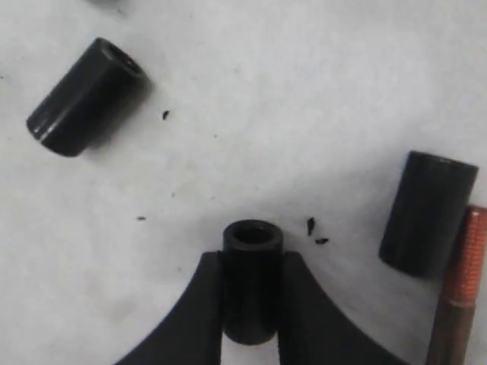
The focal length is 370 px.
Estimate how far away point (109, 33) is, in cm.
11.0
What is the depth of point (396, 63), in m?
0.105
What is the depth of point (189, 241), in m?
0.121
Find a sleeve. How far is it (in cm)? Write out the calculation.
Location: (253, 292)
Endpoints: (248, 345), (253, 220)
Size in pixels = √((253 - 248)² + (345 - 220)²) = 125 px
Physical size ≈ 3.5 cm
Distance = focal length · physical size / size in pixels = 370 · 3.5 / 125 = 10.4 cm
